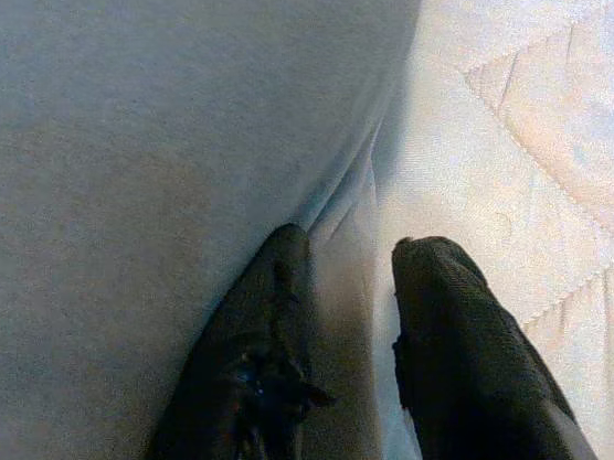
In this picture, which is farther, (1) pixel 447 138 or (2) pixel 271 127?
(1) pixel 447 138

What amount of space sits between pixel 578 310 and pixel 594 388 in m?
0.021

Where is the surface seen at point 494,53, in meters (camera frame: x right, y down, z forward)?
(0.077, -0.073, 0.182)

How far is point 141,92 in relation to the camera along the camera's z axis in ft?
0.250

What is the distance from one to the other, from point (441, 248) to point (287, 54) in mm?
48

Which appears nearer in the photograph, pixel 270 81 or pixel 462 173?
pixel 270 81

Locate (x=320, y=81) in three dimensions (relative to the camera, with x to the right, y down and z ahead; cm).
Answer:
(0.3, -3.2, 9.6)

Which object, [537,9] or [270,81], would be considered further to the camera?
[537,9]

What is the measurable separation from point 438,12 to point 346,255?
5.56 inches

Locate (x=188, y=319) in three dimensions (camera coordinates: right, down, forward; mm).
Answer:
(-18, 14, 71)

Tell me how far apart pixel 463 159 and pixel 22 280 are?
137 mm

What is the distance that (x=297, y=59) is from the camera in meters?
0.090

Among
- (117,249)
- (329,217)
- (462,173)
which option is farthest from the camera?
(462,173)

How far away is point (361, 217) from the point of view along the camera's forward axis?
0.414 feet

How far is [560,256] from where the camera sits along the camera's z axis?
13.6cm

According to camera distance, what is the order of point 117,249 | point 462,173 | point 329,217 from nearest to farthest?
point 117,249, point 329,217, point 462,173

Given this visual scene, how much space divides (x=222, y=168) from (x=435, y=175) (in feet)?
0.313

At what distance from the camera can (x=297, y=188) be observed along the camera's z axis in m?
0.093

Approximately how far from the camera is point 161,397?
0.218 ft

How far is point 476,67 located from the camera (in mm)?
179

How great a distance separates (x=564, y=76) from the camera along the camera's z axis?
0.559 feet

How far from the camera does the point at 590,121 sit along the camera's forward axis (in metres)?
0.159

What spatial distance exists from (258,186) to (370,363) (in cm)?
4.9
